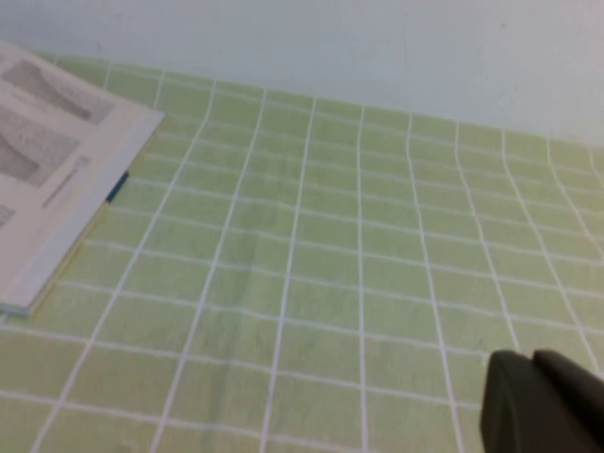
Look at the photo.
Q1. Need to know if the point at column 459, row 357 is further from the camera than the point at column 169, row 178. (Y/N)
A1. N.

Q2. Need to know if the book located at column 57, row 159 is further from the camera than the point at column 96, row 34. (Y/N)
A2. N.

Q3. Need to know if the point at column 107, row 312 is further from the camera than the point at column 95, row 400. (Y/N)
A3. Y.

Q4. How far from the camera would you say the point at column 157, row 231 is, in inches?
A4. 15.0 inches.

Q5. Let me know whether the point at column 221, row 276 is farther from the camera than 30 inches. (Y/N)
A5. N.

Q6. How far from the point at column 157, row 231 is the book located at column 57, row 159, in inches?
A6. 3.9 inches.

